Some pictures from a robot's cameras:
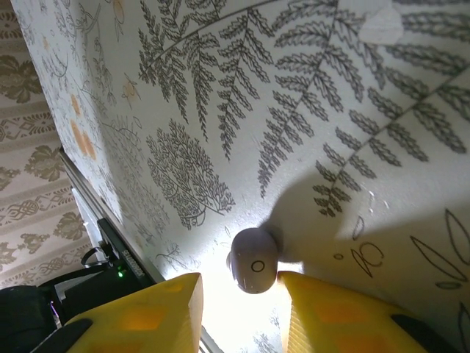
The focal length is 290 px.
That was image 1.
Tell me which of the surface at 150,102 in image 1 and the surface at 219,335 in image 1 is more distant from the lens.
the surface at 219,335 in image 1
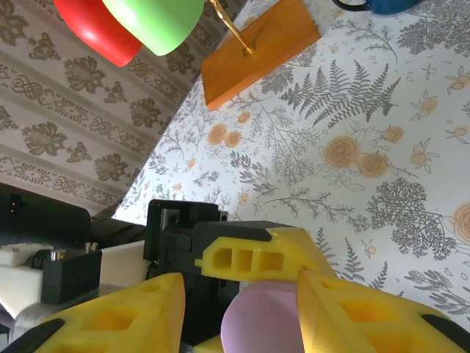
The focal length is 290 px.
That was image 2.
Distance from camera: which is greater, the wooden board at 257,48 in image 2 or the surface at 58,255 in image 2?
the wooden board at 257,48 in image 2
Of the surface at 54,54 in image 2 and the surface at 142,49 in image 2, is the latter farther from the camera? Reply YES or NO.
YES
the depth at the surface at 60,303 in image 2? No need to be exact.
approx. 10 cm
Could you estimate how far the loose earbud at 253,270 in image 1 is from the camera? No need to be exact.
approx. 9 cm
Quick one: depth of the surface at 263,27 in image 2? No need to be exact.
approx. 48 cm
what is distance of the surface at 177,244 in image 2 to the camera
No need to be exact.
approx. 14 cm
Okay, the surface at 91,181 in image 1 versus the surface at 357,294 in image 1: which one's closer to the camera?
the surface at 357,294 in image 1
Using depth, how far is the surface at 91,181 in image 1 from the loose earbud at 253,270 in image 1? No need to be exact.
approx. 30 cm
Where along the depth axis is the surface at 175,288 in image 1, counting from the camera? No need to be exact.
approx. 8 cm
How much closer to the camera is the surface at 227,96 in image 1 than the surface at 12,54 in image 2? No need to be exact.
37 cm
